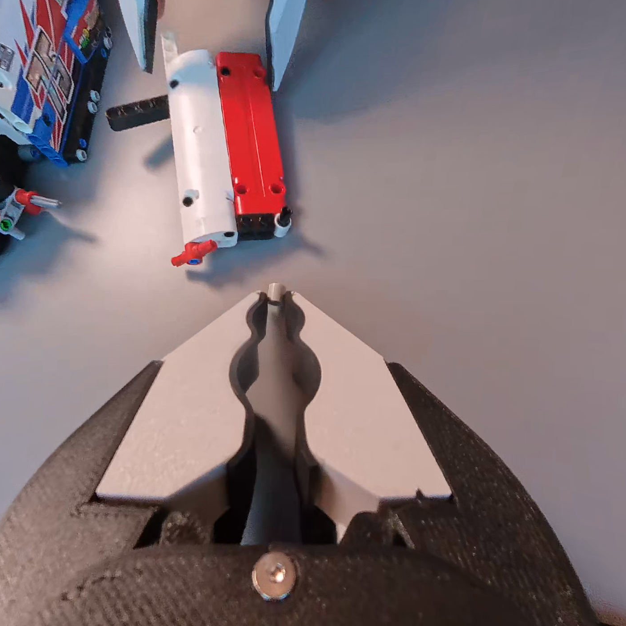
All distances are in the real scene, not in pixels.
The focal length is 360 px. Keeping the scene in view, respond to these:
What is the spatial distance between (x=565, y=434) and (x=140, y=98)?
10.23 inches

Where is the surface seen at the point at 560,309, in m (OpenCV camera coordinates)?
(0.094, 0.000, 0.151)

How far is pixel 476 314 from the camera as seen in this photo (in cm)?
15.3

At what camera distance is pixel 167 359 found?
9.2 cm

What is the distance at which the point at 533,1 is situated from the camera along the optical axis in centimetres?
20.0

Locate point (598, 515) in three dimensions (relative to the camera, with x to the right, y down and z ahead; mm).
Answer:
(94, 69, 128)

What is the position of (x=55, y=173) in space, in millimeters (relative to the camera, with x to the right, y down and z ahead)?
(-145, -77, 190)

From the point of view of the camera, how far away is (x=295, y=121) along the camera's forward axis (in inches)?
7.44

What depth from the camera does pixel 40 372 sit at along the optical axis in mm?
154

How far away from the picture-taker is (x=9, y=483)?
13.9cm

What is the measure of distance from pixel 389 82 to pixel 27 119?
17.8 cm

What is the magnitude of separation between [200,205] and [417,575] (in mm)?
147

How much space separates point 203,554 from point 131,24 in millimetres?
205

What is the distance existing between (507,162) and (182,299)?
0.158m

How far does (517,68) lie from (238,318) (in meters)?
0.184

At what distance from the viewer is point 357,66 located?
19.6 cm

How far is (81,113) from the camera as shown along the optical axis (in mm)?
192

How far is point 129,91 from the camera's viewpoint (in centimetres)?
20.4
